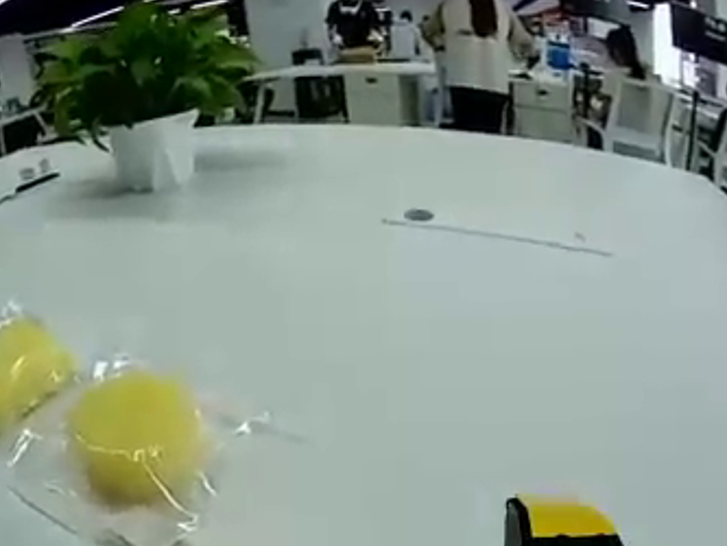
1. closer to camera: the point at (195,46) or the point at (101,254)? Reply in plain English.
Comparing the point at (195,46) and the point at (101,254), the smaller distance from the camera belongs to the point at (101,254).
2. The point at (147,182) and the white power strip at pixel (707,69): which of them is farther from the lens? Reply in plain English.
This photo doesn't show any white power strip.
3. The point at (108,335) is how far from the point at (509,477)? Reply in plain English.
The actual distance between the point at (509,477) and the point at (108,335) is close to 34.2 cm.
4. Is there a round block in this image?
yes
